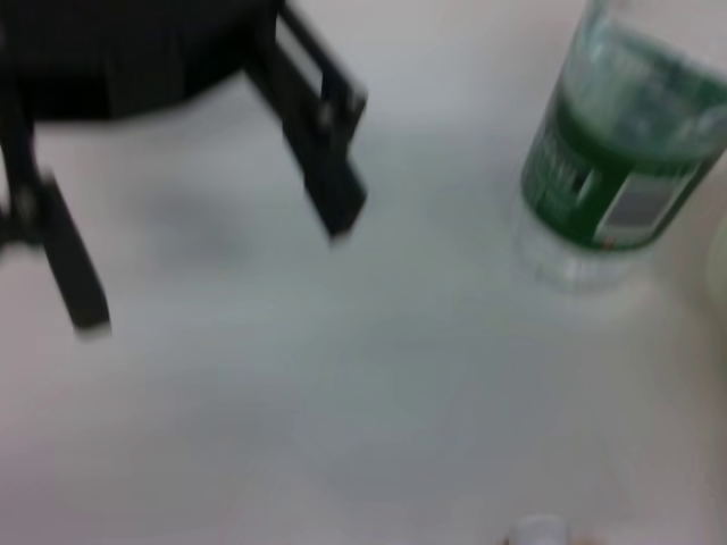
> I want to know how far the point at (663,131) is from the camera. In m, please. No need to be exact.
0.20 metres
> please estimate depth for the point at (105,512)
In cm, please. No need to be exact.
22 centimetres
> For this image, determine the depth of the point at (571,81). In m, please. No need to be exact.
0.21 metres
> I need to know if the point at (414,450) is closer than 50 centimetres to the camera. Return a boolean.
True
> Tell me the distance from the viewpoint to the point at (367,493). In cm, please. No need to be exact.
23 centimetres
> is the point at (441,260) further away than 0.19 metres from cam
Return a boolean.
True
